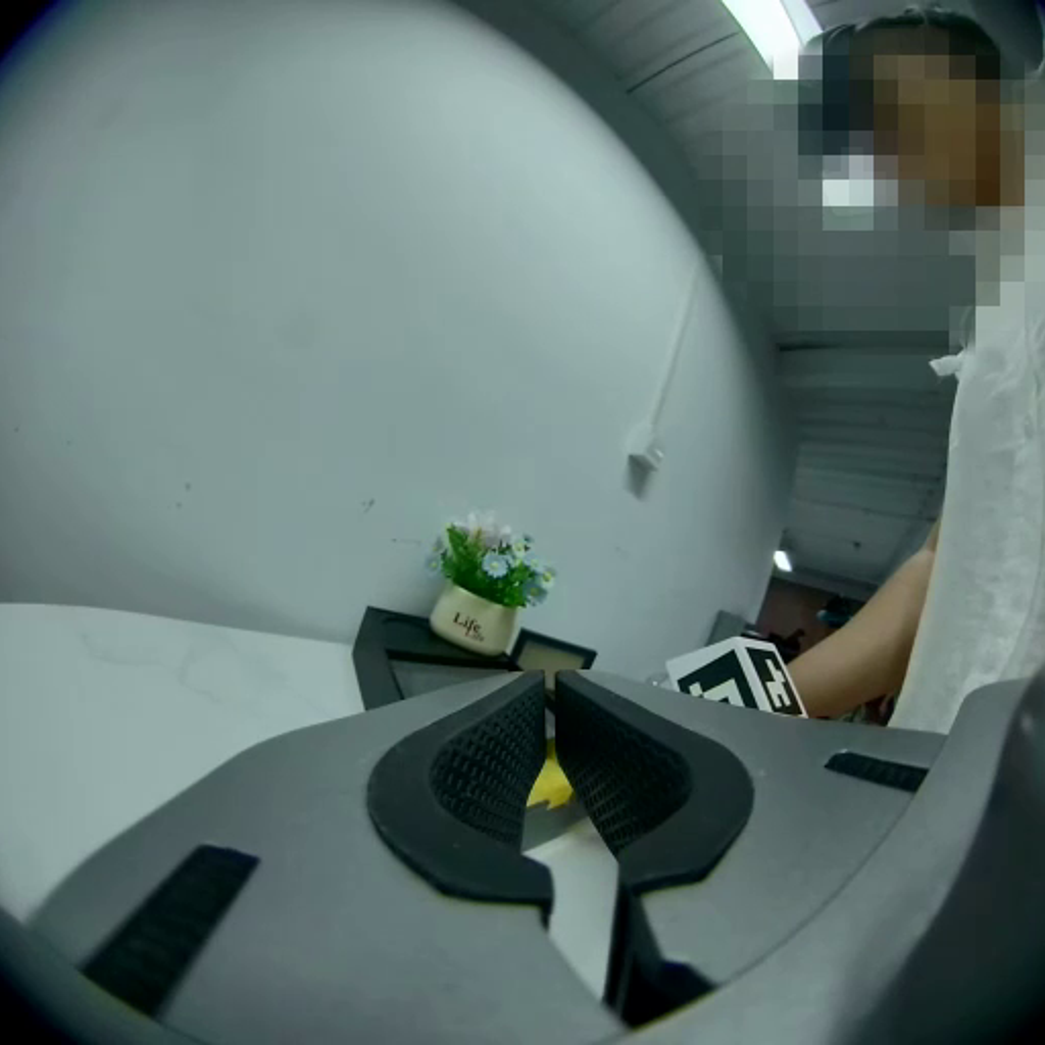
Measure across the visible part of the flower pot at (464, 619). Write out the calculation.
Actual size ≈ 12.0 cm
Opposite edges: (434, 605), (512, 637)
Size in the image = sqrt((512 - 434)^2 + (637 - 605)^2) = 84 px
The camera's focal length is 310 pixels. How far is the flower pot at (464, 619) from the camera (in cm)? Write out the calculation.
Distance = focal length * actual size / size in the image = 310 * 12.0 / 84 = 44.3 cm
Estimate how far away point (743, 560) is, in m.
1.483
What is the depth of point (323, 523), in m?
0.373
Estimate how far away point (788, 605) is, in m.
3.963
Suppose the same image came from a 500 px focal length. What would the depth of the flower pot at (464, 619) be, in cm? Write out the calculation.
Distance = focal length * actual size / size in the image = 500 * 12.0 / 84 = 71.4 cm
